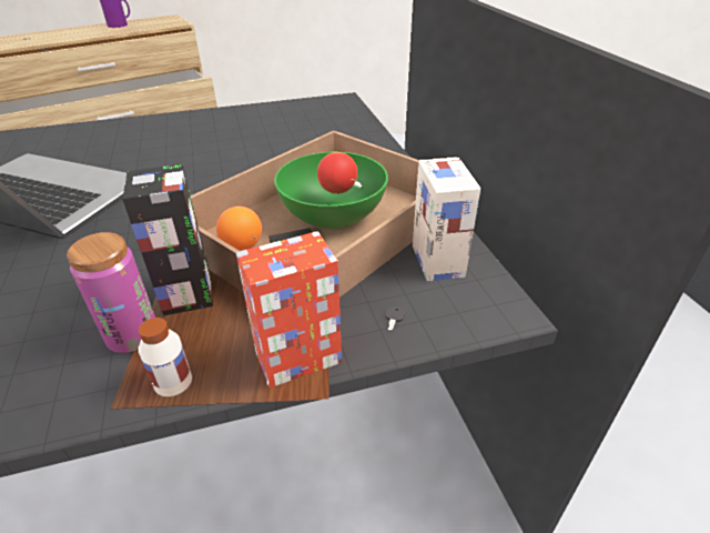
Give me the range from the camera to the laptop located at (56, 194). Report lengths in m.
0.946 m, roughly.
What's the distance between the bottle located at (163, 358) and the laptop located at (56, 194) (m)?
I'd say 0.589 m.
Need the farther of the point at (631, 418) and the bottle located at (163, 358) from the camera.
The point at (631, 418) is deeper.
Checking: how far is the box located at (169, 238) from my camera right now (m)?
Roughly 0.624 m from the viewpoint.
